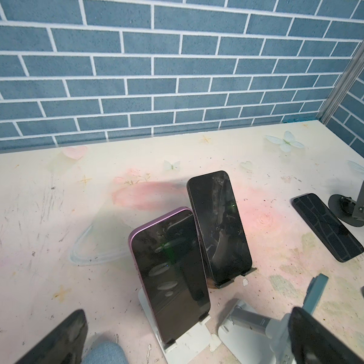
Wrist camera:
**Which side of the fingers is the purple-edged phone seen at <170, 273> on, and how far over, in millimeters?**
14 mm left.

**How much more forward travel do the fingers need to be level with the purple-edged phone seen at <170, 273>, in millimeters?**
99 mm.

